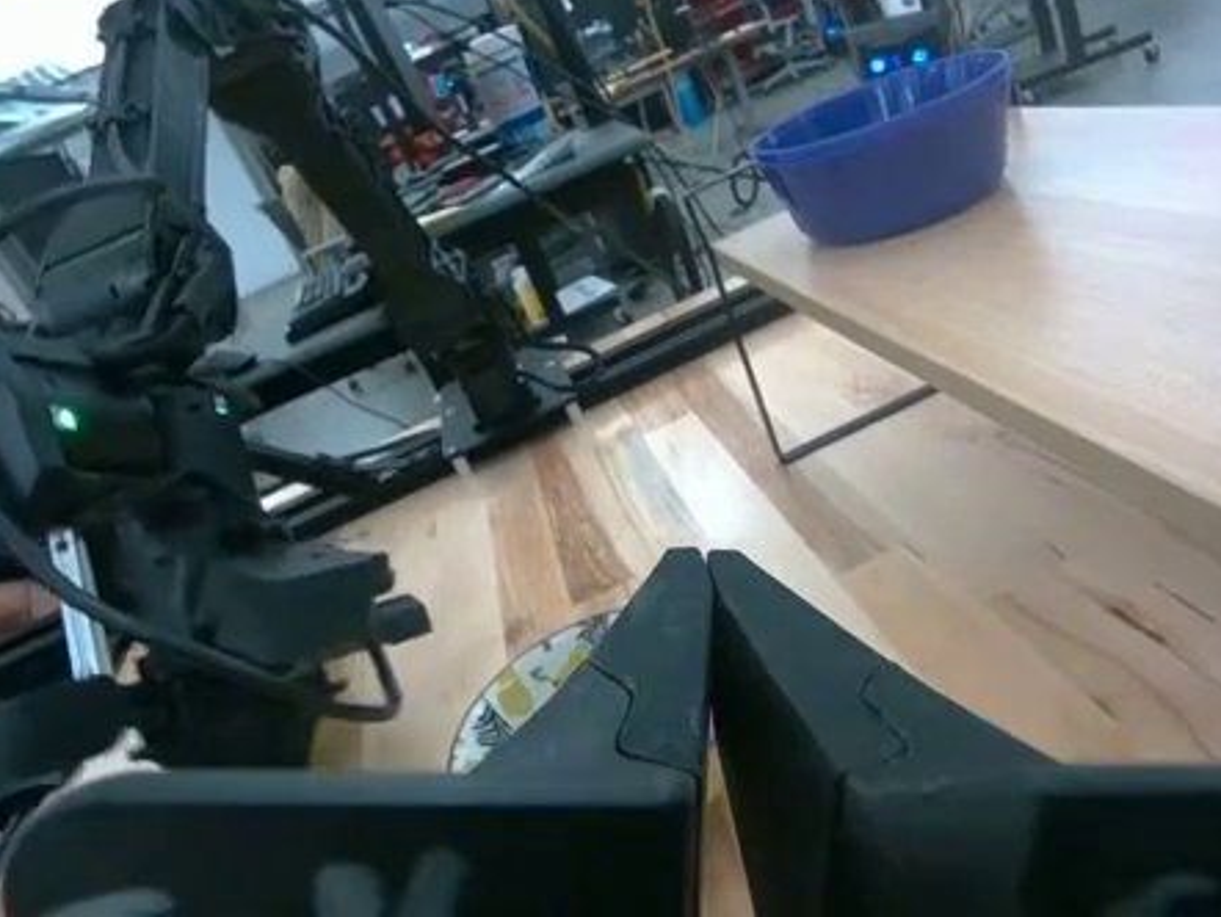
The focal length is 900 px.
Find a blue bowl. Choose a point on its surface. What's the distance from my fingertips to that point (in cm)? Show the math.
Where the fingertips would meet: at (702, 578), depth ≈ 10.9 cm
Blue bowl: at (879, 161), depth ≈ 36.8 cm
Forward = object depth - fingertip depth = 36.8 - 10.9 = 25.9 cm
Right of the fingertips ≈ 9.8 cm
Down from the fingertips ≈ -12.7 cm
Straight-line distance = √(forward² + right² + down²) = √(25.9² + 9.8² + (-12.7)²) = 30.5 cm
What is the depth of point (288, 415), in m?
1.268
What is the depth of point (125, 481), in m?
0.329
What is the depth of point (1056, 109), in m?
0.469
